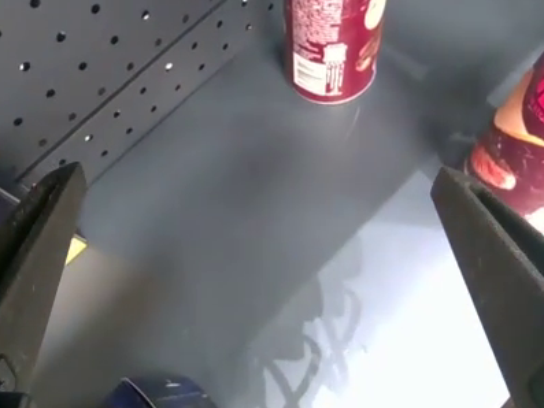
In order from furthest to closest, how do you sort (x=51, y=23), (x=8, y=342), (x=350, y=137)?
(x=350, y=137) > (x=51, y=23) > (x=8, y=342)

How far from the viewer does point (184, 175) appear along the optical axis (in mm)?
320

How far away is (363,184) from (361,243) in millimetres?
42

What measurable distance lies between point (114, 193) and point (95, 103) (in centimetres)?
8.0

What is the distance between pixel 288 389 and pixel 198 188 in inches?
5.67

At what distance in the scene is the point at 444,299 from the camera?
27.9cm

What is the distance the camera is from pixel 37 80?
0.218 meters

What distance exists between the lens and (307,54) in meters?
0.291

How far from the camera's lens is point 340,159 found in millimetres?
318

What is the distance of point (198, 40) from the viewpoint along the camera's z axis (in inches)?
11.71

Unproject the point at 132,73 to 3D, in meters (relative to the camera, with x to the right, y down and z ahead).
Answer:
(-0.086, -0.080, 0.268)

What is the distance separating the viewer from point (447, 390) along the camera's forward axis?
10.24 inches

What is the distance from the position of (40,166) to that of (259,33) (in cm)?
19.6

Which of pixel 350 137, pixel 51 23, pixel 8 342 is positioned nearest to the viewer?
pixel 8 342

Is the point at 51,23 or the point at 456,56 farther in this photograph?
the point at 456,56

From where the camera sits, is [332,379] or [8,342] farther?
[332,379]

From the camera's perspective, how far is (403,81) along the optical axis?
34.0 cm

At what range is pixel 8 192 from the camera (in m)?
0.236

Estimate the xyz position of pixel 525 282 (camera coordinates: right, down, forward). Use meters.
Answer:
(0.049, 0.015, 0.093)

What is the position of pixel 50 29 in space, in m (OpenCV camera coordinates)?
(-0.107, -0.084, 0.206)

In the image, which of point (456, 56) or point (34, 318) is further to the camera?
point (456, 56)

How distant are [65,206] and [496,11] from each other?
0.365 meters

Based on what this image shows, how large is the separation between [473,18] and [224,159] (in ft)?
0.716
